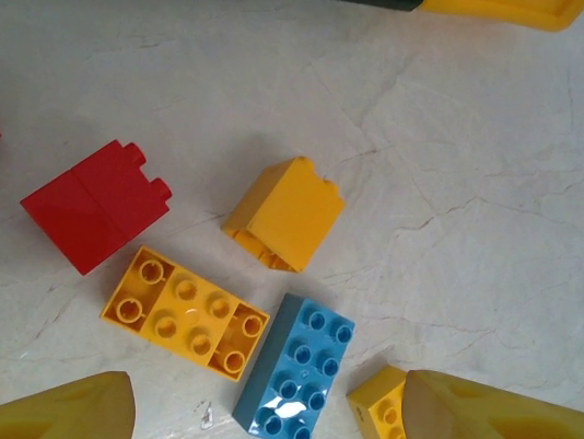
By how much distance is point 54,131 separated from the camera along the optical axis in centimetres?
16.5

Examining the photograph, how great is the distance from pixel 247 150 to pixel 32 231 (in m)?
0.099

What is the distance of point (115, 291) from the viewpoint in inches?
6.14

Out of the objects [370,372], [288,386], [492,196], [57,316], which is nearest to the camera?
[57,316]

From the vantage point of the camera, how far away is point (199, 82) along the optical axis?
19.5 cm

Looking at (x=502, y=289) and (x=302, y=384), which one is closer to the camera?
(x=302, y=384)

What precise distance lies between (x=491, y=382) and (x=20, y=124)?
11.64 inches

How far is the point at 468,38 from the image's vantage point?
27.8cm

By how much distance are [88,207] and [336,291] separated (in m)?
0.131

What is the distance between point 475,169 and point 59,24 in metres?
0.239

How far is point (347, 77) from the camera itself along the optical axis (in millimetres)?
234

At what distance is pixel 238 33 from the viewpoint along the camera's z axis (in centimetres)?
20.5

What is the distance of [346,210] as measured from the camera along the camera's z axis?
0.753ft

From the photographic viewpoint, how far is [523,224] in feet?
0.973

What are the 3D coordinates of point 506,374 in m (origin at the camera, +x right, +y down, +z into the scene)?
(0.139, 0.101, 0.284)

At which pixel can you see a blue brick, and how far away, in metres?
(295, 371), 0.191 metres

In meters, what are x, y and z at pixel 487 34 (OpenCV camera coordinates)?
(0.125, -0.119, 0.287)

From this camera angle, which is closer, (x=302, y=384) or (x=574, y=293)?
(x=302, y=384)

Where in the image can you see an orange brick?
[185, 313]
